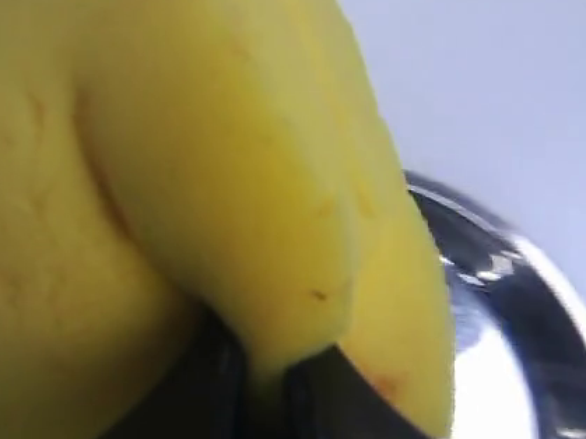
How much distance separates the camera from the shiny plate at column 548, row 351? 320 millimeters
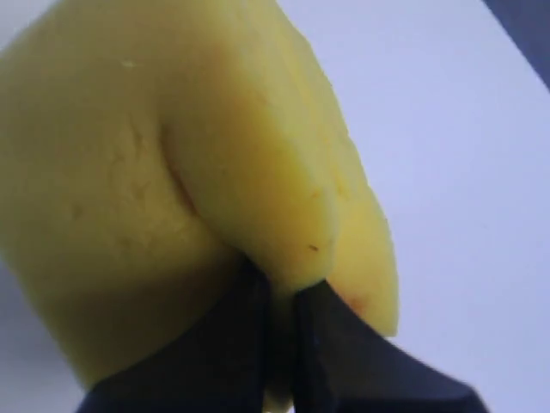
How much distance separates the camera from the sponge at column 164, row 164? 108 millimeters
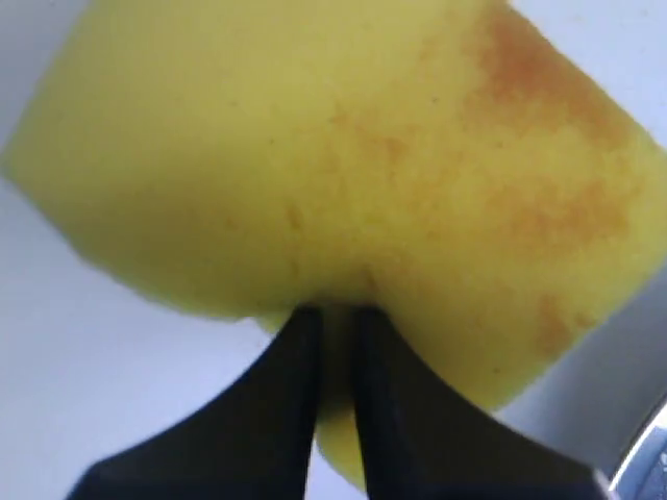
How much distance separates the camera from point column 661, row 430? 161 millimeters
